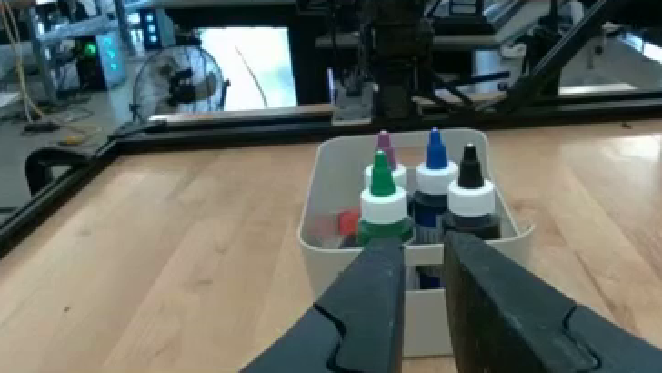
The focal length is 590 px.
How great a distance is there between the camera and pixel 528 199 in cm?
54.3

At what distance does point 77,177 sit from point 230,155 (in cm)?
17.3

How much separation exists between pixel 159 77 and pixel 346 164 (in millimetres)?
3155

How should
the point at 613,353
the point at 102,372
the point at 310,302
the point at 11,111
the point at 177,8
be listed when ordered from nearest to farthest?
the point at 613,353 → the point at 102,372 → the point at 310,302 → the point at 177,8 → the point at 11,111

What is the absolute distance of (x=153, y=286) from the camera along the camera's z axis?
1.550ft

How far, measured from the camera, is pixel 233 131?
2.494 ft

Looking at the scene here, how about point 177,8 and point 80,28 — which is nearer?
point 177,8

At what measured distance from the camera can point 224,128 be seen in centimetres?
78.8

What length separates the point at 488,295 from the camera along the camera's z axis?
79mm

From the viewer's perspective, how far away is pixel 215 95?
11.277 ft

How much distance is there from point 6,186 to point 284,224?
287.9 cm

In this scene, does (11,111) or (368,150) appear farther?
(11,111)

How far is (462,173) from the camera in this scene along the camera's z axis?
34.6 cm

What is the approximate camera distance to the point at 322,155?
1.625 ft

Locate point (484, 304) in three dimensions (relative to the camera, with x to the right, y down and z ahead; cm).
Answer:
(2.1, 1.6, 8.1)

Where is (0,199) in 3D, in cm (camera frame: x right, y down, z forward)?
(-153.9, 5.4, 283.6)

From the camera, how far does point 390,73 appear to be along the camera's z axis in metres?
0.72

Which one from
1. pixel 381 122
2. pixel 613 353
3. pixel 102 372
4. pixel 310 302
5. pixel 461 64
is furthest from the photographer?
pixel 461 64

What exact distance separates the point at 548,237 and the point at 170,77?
317.5 cm

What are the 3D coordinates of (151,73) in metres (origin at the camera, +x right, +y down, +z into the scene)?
(-1.053, -0.671, 3.499)

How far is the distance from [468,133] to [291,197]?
193 mm

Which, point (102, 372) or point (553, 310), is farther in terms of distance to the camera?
point (102, 372)

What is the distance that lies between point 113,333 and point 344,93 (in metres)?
0.50
